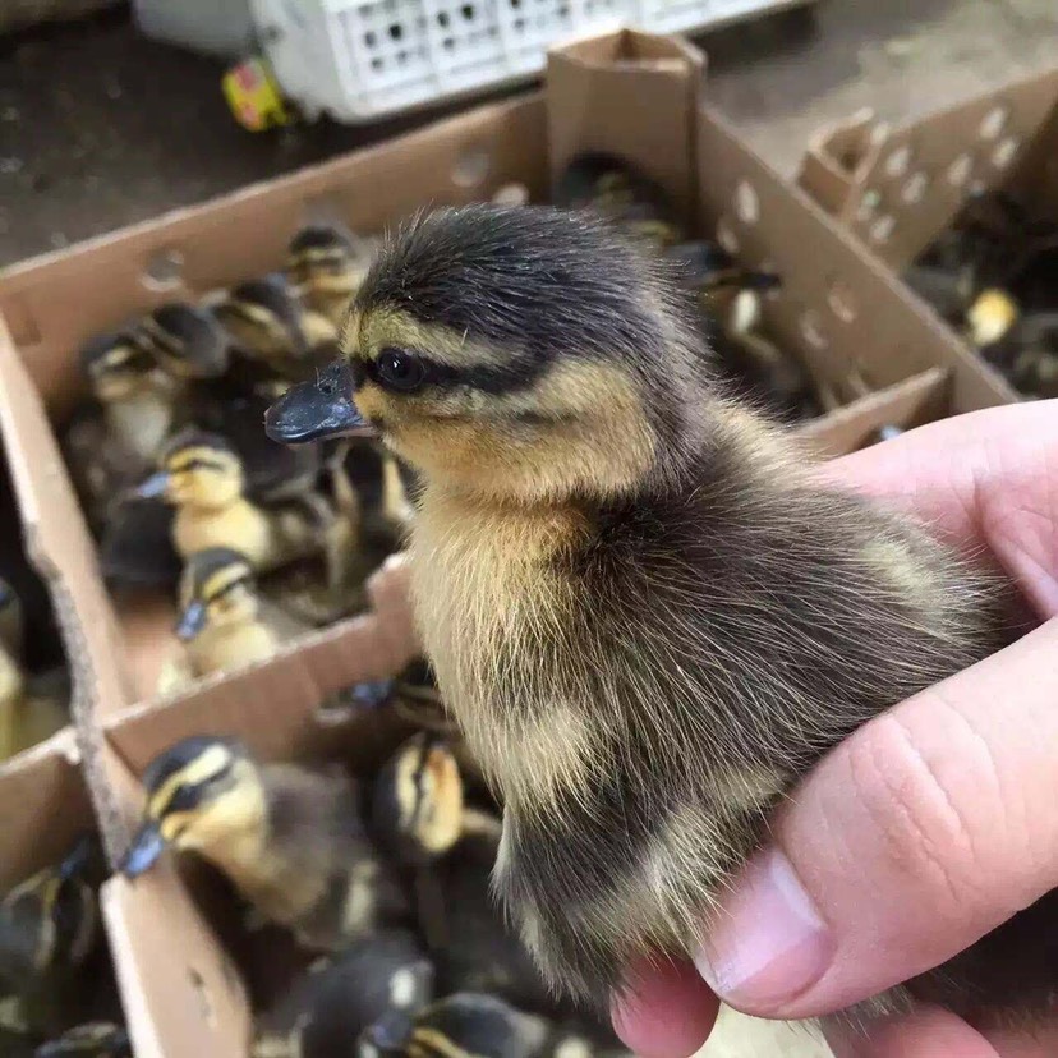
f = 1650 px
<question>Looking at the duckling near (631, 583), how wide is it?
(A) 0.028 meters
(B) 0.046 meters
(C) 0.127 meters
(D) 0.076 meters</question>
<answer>(B) 0.046 meters</answer>
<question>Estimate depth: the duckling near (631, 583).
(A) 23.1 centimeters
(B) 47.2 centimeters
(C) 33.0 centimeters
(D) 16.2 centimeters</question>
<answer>(D) 16.2 centimeters</answer>
